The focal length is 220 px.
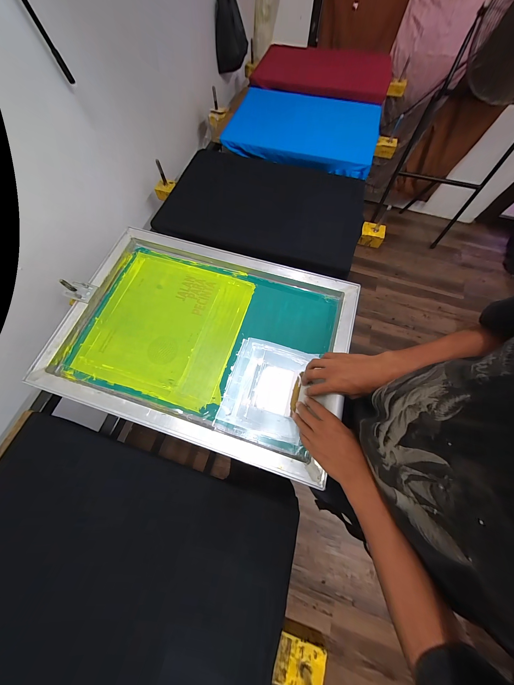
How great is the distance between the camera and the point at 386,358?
1.155ft

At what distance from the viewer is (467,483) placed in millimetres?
170

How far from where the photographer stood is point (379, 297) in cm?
158.1

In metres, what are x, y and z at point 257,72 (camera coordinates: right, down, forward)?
(0.002, -1.200, 0.958)

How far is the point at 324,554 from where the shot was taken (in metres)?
1.048

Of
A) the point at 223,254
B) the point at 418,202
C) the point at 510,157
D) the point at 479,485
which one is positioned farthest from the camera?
the point at 418,202

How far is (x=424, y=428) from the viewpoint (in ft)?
0.698

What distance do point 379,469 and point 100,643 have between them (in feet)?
1.572

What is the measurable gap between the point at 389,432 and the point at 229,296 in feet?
1.472

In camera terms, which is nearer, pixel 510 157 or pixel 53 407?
pixel 53 407

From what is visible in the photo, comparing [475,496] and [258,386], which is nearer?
[475,496]

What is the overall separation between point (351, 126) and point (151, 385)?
1382 mm

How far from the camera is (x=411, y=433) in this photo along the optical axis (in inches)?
8.76

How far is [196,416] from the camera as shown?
1.527 ft

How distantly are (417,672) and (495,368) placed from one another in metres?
0.295

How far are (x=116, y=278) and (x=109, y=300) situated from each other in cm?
6.5

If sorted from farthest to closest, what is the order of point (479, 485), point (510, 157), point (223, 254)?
point (510, 157), point (223, 254), point (479, 485)

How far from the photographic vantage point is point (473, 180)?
4.883 ft

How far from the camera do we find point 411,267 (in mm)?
1663

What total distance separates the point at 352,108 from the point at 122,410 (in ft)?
4.684

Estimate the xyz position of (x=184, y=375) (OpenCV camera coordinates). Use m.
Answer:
(-0.167, 0.076, 0.496)

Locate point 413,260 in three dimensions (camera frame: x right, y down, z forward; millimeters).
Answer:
(1231, -641, 1693)

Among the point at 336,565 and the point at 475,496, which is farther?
the point at 336,565
